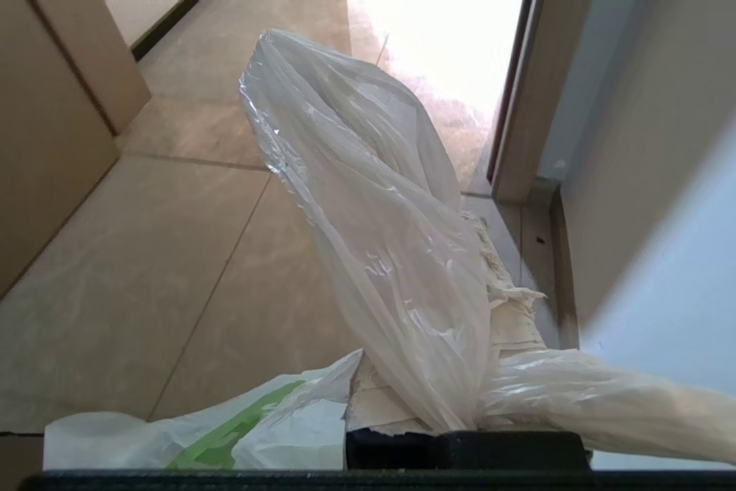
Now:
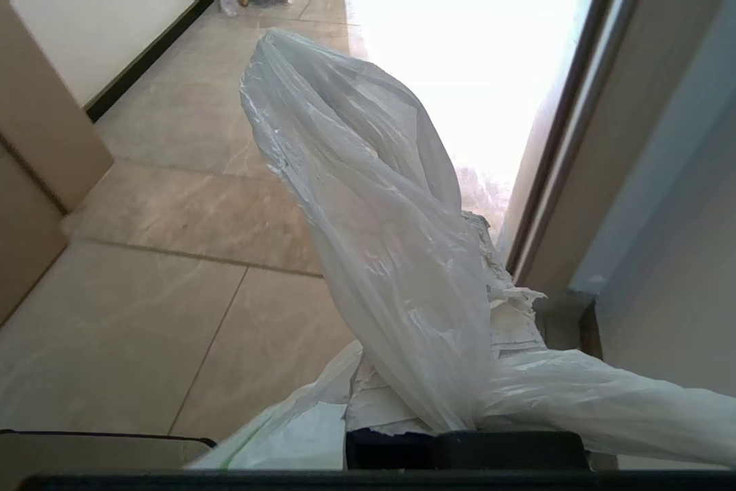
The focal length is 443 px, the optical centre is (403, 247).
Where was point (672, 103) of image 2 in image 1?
out of view
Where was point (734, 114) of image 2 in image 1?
out of view
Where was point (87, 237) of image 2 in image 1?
[135, 152]
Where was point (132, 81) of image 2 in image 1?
[161, 36]
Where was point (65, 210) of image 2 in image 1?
[115, 133]
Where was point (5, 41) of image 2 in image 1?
out of view
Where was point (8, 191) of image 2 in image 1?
[78, 101]
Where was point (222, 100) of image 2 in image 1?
[242, 50]
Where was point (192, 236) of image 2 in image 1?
[223, 151]
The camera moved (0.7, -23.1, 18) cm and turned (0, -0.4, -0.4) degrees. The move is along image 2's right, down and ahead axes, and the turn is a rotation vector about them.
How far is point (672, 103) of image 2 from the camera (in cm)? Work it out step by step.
In image 1: out of view, so can't triangulate
Depth ≈ 49.5 cm
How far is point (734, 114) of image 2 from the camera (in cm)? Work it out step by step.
In image 1: out of view, so can't triangulate
Depth ≈ 47.1 cm
